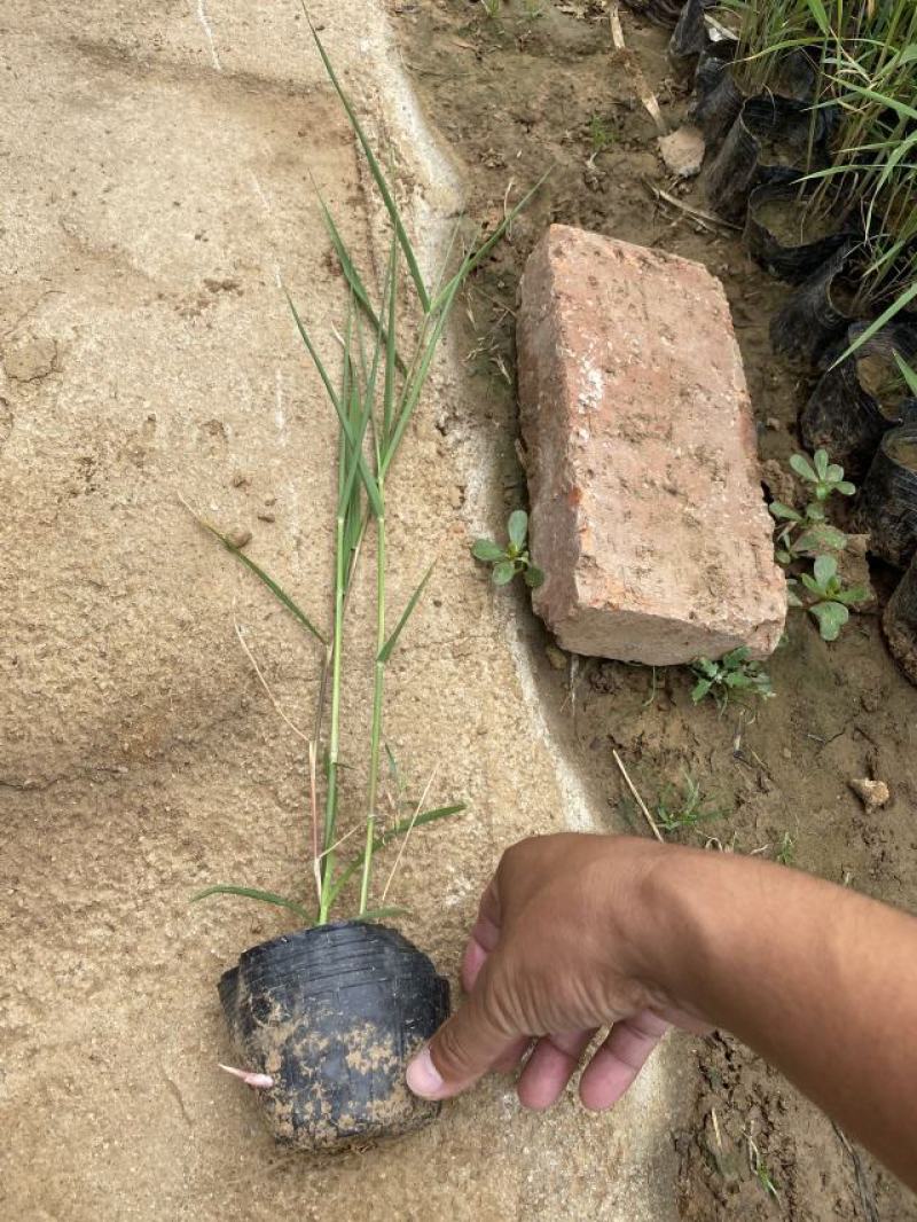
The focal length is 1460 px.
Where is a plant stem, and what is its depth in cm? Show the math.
Position in the image: (374, 726)
Opposite edges: (360, 913), (382, 484)
Size in pixels = sqrt((382 - 360)^2 + (913 - 484)^2) = 430 px
Physical size ≈ 19.1 cm
Depth = focal length * physical size / size in pixels = 1460 * 19.1 / 430 = 64.9 cm
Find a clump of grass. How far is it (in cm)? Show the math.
Position in the image: (360, 523)
Opposite edges: (316, 34), (323, 921)
Size in pixels = sqrt((323 - 316)^2 + (921 - 34)^2) = 887 px
Physical size ≈ 43.4 cm
Depth = focal length * physical size / size in pixels = 1460 * 43.4 / 887 = 71.4 cm
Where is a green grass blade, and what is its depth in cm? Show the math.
Position in the image: (374, 172)
Opposite edges: (304, 4), (428, 310)
Size in pixels = sqrt((428 - 304)^2 + (310 - 4)^2) = 330 px
Physical size ≈ 17.1 cm
Depth = focal length * physical size / size in pixels = 1460 * 17.1 / 330 = 75.7 cm
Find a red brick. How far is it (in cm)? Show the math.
Position in the image: (640, 456)
Opposite edges: (596, 236), (683, 662)
Size in pixels = sqrt((683 - 596)^2 + (662 - 236)^2) = 435 px
Physical size ≈ 21.3 cm
Depth = focal length * physical size / size in pixels = 1460 * 21.3 / 435 = 71.5 cm
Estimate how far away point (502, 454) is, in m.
0.773
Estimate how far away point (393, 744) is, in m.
0.683
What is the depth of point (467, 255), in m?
0.814
